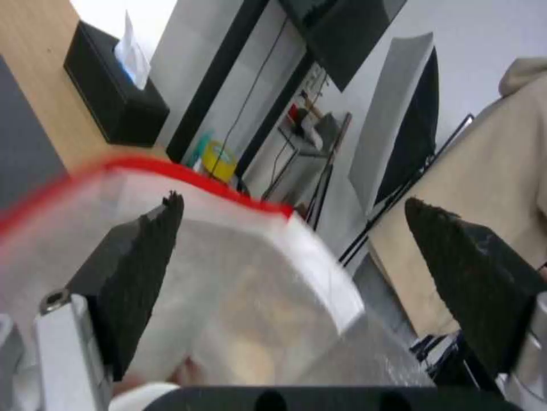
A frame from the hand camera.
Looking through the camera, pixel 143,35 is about 0.733 m away.
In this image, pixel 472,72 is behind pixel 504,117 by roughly 1.402 m.
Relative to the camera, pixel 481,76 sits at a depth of 2.102 m.
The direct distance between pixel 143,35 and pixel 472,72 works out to 2.383 m.
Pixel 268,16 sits 0.906 m from the camera.
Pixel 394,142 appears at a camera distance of 1.340 m.
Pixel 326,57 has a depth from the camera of 0.981 m.
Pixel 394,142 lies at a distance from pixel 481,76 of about 1.366 m.
